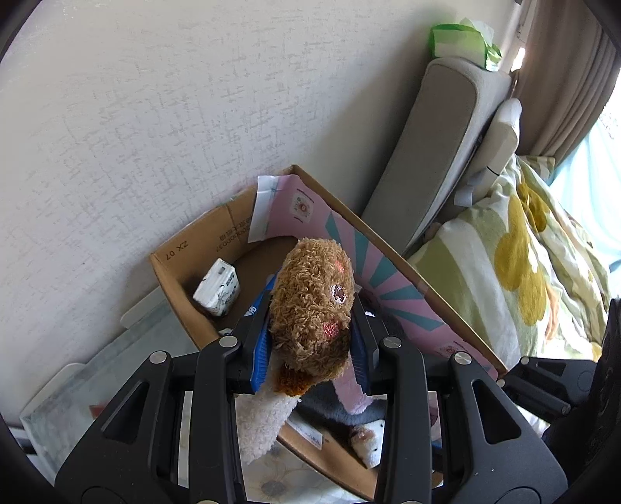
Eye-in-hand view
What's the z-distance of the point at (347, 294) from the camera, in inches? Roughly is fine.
4
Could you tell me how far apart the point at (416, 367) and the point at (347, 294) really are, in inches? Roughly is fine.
2
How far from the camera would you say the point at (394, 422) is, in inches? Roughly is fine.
2
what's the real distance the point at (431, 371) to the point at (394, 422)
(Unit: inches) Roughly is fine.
1
